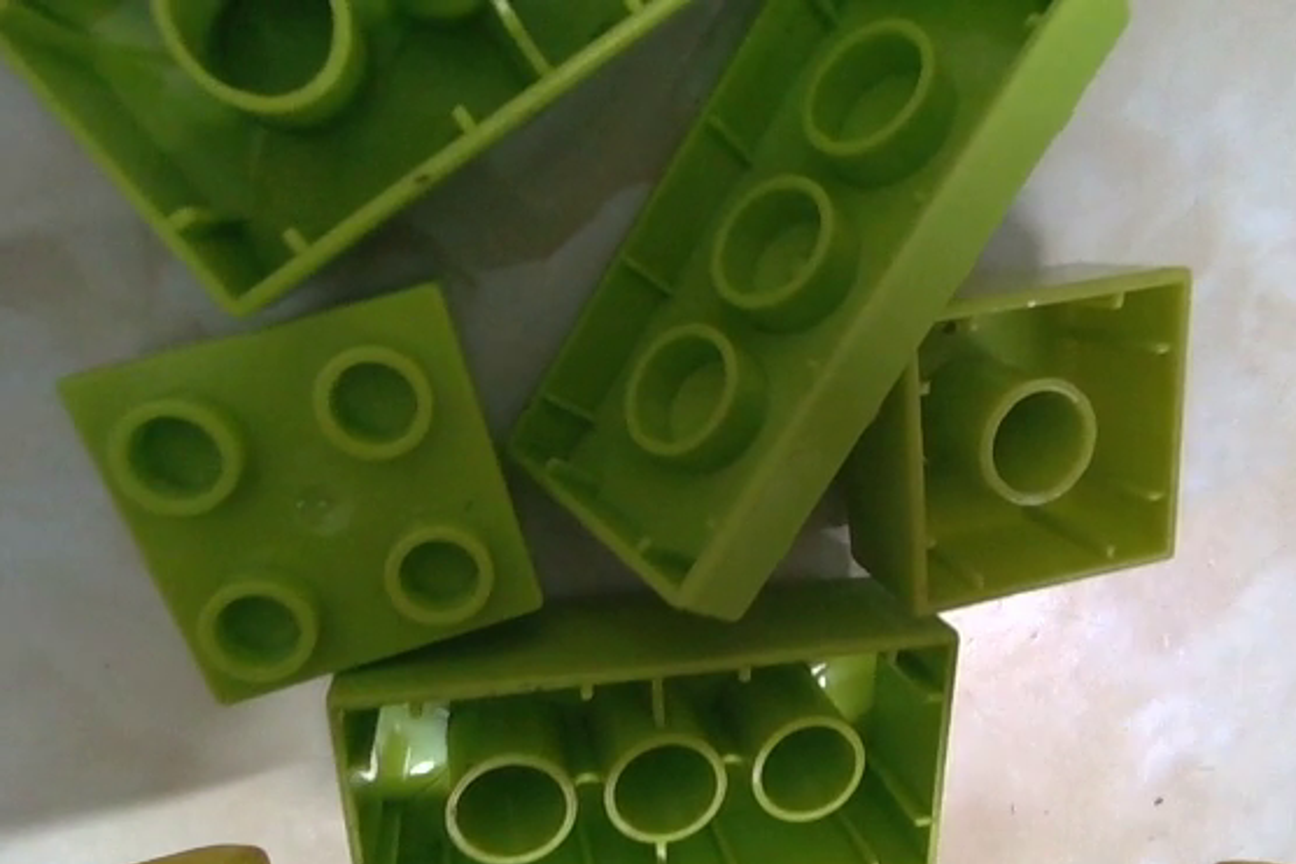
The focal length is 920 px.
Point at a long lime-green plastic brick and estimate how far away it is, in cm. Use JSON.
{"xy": [588, 767], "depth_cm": 9.7}
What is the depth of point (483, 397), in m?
0.099
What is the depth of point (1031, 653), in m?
0.131
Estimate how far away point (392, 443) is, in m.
0.077
